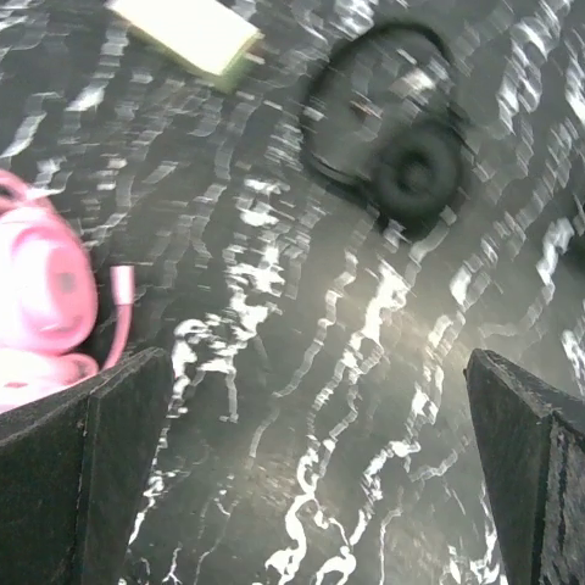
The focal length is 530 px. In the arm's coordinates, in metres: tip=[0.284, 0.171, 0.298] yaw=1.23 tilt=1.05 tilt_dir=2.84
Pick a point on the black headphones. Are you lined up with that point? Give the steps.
Black headphones: at (410, 185)
Spot straight below the gripper: (355, 381)
Error right in the image ~ 0.045 m
Error up in the image ~ 0.142 m
Image right, in the arm's axes = (cos(yaw), sin(yaw)) = (cos(1.23), sin(1.23)) = (0.334, 0.942)
Image up, in the arm's axes = (-sin(yaw), cos(yaw)) = (-0.942, 0.334)
Move = error right * image right + error up * image up = 0.045 * (0.334, 0.942) + 0.142 * (-0.942, 0.334) = (-0.119, 0.090) m
New position = tip + move = (0.284, 0.171) + (-0.119, 0.090) = (0.165, 0.261) m
Length of the move = sqrt((-0.119)**2 + 0.090**2) = 0.149 m
Lined up (within 0.02 m)? 0.149 >= 0.02, so no
